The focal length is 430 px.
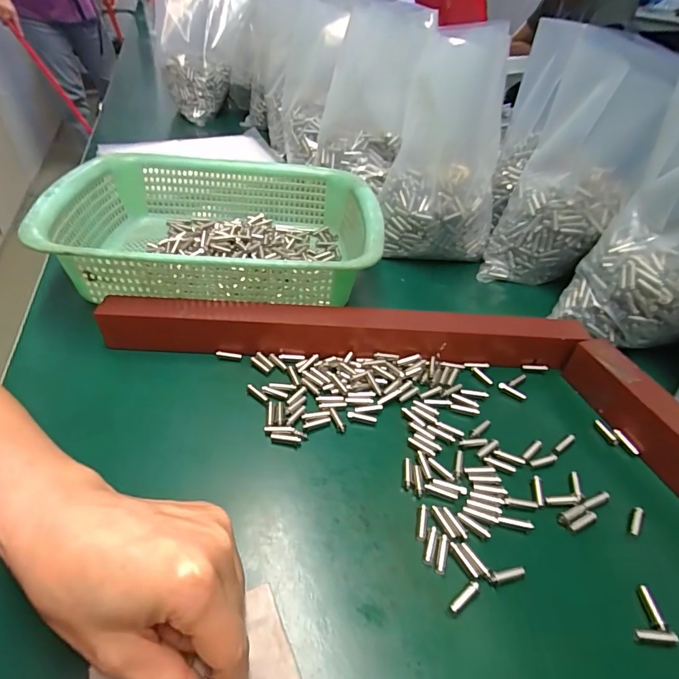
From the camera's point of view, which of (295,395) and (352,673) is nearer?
(352,673)

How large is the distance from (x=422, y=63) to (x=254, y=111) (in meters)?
0.496

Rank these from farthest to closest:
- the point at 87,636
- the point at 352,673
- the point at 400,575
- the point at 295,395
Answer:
the point at 295,395
the point at 400,575
the point at 352,673
the point at 87,636

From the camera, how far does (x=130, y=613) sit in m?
0.161

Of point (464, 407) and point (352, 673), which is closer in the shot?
point (352, 673)

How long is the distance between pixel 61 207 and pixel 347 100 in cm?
36.3

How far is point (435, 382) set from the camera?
34.9cm

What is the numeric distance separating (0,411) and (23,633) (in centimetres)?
11.4

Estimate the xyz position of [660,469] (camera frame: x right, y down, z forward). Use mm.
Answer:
(224, 91, 298)

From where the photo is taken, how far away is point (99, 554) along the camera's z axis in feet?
0.548

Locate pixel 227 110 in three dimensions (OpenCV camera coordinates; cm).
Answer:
(-23.9, -48.9, 91.1)

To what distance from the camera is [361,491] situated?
0.277 m

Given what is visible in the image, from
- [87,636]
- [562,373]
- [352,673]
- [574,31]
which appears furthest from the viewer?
[574,31]

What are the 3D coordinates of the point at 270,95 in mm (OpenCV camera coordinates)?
(-117, -413, 722)

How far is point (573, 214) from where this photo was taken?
1.374ft

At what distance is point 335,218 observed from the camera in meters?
0.518

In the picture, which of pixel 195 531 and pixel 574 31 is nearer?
pixel 195 531

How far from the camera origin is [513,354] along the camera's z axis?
0.368 metres

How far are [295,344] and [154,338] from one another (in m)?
0.115

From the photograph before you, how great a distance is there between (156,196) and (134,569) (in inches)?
17.16

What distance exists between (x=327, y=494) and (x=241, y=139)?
631mm

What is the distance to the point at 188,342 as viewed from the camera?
0.355 meters

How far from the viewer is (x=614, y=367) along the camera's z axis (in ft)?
1.065
